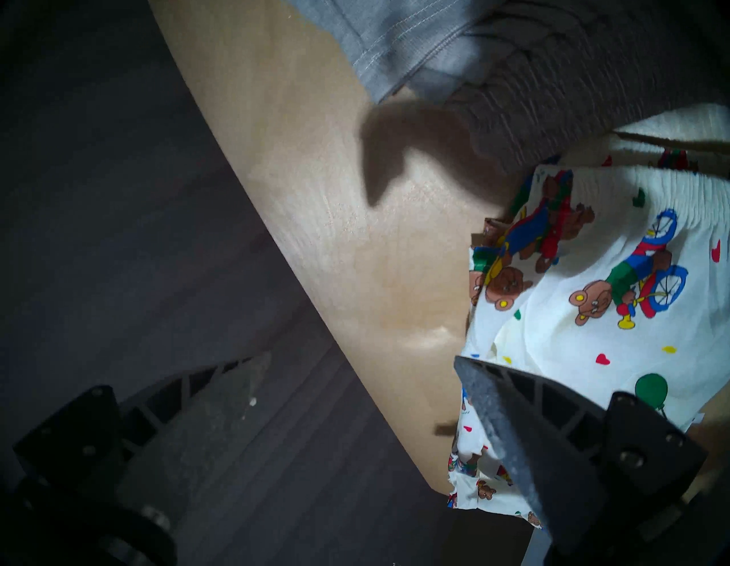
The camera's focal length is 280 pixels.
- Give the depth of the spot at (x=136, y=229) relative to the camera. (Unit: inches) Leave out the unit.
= 22.5
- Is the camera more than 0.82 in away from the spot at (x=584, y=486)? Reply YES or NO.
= YES.
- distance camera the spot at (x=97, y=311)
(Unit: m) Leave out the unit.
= 0.504
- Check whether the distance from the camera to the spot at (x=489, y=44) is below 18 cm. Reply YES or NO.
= YES.
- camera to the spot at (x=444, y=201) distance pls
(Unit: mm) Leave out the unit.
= 180
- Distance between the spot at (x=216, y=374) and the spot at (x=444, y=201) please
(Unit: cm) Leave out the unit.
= 16.2
